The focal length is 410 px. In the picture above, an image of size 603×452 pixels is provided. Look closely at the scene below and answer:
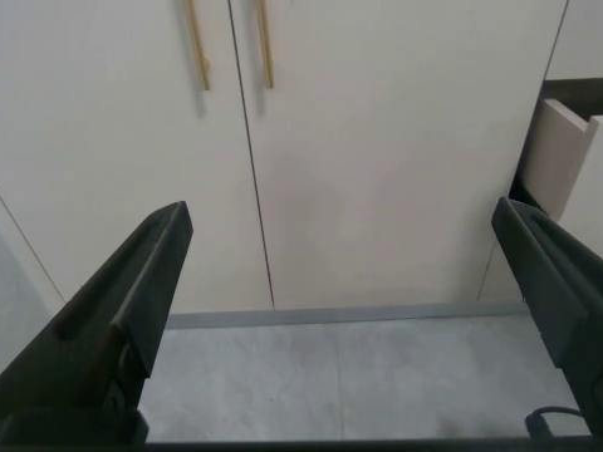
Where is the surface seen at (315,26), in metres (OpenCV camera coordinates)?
(0.017, -0.248, 0.512)

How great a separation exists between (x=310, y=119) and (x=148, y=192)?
283 millimetres

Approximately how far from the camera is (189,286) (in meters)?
0.790

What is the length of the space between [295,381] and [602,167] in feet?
2.097

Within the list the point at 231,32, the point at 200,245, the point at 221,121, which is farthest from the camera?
the point at 200,245

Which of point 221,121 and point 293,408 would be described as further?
point 293,408

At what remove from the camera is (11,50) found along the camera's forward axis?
20.83 inches

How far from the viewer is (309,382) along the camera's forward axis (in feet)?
2.696

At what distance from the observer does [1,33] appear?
51.6 cm

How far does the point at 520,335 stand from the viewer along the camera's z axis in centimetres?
87.6

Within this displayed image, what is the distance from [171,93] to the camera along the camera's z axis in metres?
0.562

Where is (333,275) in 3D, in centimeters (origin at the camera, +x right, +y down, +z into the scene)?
(5.9, 9.4, 77.4)

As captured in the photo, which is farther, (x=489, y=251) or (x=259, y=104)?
(x=489, y=251)

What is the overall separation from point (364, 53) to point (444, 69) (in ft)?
0.361

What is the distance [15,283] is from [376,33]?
72.8 centimetres

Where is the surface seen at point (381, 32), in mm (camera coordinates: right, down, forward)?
(100, -244, 516)

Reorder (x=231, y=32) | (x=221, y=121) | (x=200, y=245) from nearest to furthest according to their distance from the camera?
(x=231, y=32)
(x=221, y=121)
(x=200, y=245)

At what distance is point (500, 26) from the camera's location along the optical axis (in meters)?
0.513

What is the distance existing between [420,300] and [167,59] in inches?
24.30

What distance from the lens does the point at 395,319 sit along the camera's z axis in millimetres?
930

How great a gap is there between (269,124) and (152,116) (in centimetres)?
16.3

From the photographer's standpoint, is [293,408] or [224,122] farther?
[293,408]

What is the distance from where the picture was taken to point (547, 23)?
510 mm
